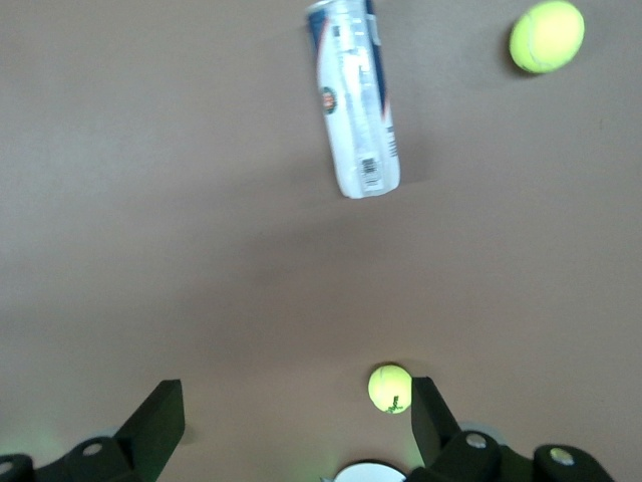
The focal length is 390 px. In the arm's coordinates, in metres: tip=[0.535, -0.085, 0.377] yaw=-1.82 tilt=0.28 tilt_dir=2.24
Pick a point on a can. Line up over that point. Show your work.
Can: at (344, 34)
Going straight down, the gripper lands at: (361, 193)
Error right in the picture ≈ -0.018 m
Error up in the picture ≈ 0.182 m
Picture right, in the arm's axes = (cos(yaw), sin(yaw)) = (cos(-1.82), sin(-1.82)) = (-0.247, -0.969)
Picture up, in the arm's axes = (-sin(yaw), cos(yaw)) = (0.969, -0.247)
Move = error right × picture right + error up × picture up = -0.018 × (-0.247, -0.969) + 0.182 × (0.969, -0.247) = (0.181, -0.028) m
Goal = tip + move = (0.535, -0.085) + (0.181, -0.028) = (0.716, -0.113) m
Length of the move = √(0.181² + (-0.028)²) = 0.183 m
Lined up to begin with (within 0.02 m)? 0.183 ≥ 0.02, so no
